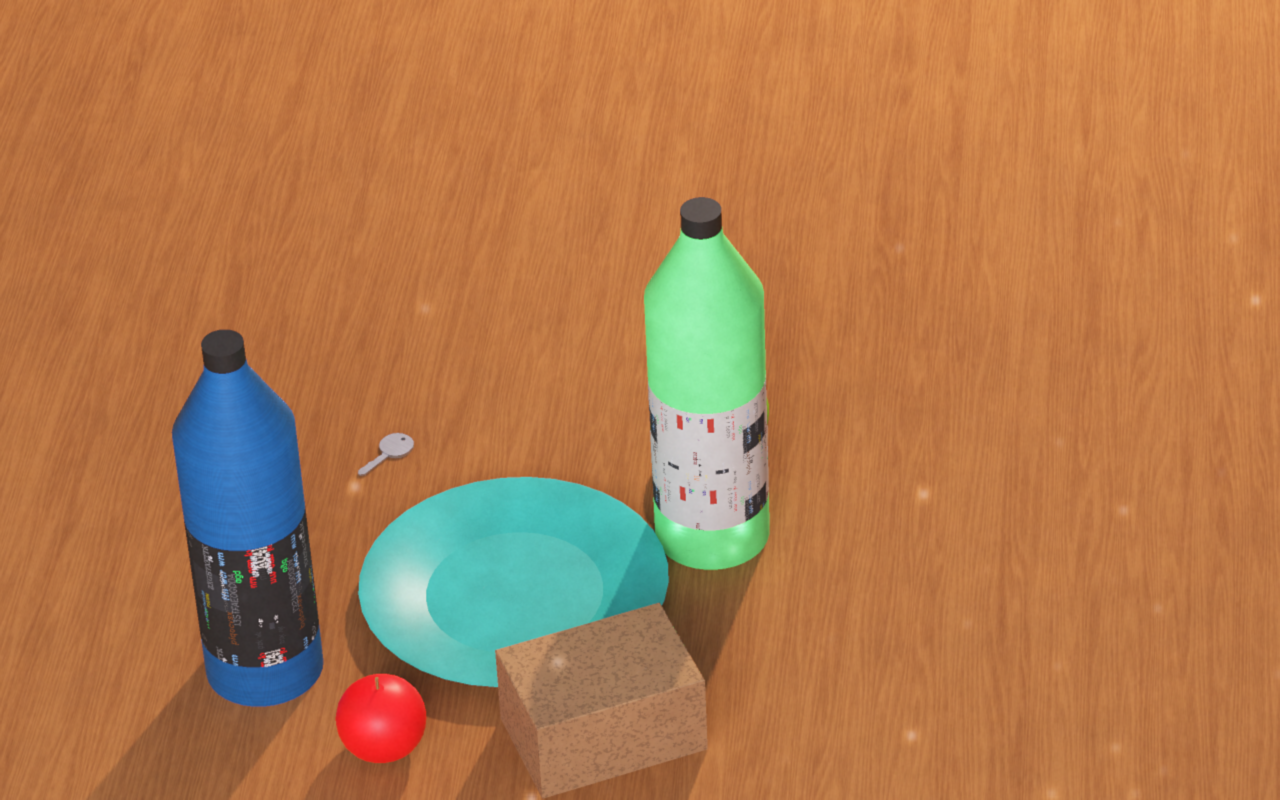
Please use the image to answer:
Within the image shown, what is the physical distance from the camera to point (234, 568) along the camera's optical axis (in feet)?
9.941

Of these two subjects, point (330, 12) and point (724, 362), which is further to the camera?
point (330, 12)

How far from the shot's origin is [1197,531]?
3227mm

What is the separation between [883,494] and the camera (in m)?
3.273

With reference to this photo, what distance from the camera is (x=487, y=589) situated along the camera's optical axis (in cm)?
320.1

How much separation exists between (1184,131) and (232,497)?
1.027m

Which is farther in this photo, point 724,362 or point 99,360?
point 99,360

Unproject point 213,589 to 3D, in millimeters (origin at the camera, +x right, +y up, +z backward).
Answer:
(-308, -137, -3053)

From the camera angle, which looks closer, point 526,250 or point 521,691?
point 521,691

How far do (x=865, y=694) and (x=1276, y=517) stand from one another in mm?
370

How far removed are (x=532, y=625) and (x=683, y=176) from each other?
0.570 metres

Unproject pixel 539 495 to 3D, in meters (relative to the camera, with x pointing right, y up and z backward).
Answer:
(-0.078, -0.074, -3.267)

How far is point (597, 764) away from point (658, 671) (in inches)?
3.15

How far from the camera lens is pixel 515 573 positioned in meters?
3.214

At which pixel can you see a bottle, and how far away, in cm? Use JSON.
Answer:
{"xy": [247, 531], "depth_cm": 300.8}

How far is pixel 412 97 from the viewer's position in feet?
12.133

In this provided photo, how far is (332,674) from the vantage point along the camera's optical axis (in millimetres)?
3142

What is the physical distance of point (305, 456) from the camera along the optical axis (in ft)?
10.938
